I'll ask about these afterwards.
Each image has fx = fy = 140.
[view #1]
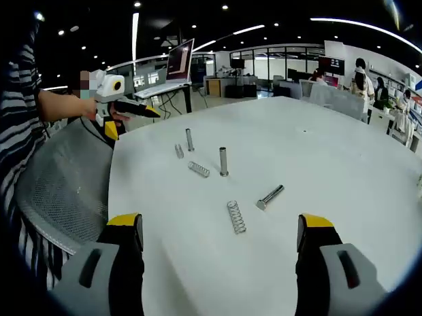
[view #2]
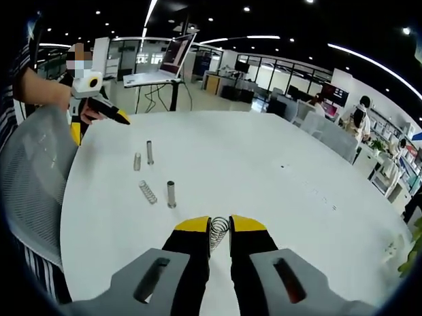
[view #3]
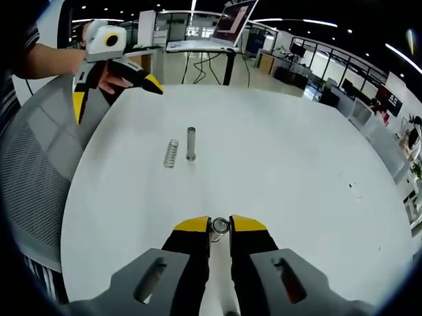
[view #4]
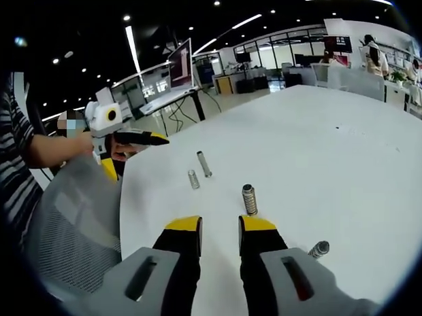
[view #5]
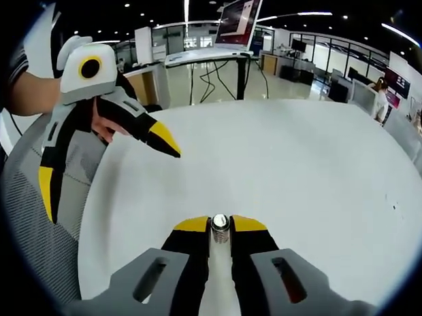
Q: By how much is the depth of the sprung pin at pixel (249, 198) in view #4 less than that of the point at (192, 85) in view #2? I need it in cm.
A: 501.2 centimetres.
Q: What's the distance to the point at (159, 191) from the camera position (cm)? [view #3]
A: 18.6 centimetres.
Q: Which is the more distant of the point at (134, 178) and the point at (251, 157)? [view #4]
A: The point at (134, 178).
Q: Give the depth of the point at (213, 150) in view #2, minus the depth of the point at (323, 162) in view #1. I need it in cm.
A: 14.8 centimetres.
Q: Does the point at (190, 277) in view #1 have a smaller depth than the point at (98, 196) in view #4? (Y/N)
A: Y.
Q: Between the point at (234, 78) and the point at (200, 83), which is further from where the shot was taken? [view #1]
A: The point at (200, 83).
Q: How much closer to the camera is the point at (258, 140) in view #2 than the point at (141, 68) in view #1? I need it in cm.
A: 372.7 centimetres.
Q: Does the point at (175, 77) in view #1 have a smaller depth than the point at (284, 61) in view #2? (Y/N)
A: Y.
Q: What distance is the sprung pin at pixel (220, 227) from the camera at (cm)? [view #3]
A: 11.6 centimetres.
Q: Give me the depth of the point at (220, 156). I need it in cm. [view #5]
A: 23.9 centimetres.
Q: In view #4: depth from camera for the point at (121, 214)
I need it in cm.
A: 26.5 centimetres.
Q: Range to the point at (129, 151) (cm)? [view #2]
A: 34.3 centimetres.
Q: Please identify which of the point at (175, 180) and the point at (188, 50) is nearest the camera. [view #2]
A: The point at (175, 180).
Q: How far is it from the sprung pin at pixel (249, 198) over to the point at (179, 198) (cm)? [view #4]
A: 14.6 centimetres.
